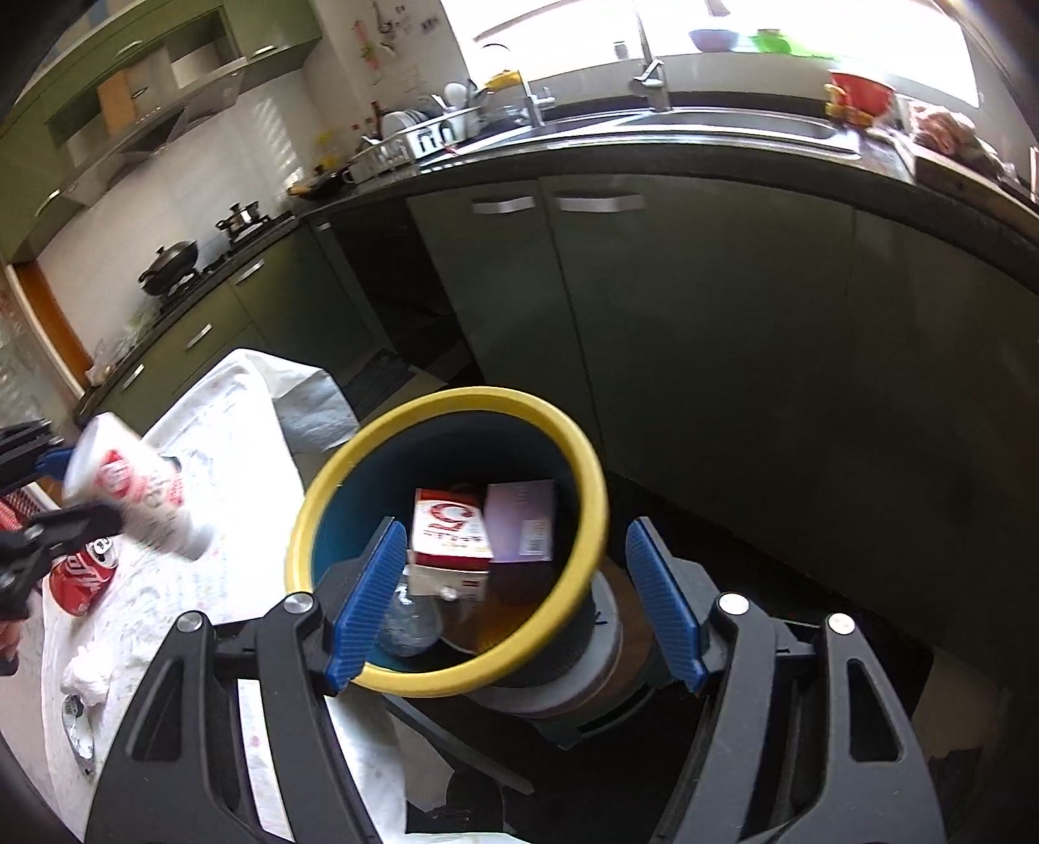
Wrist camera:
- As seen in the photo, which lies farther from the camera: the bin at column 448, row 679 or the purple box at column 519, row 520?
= purple box
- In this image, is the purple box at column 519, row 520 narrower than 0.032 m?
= no
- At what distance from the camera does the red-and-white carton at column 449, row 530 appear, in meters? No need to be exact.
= 0.27
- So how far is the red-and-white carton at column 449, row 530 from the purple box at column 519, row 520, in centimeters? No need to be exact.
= 5
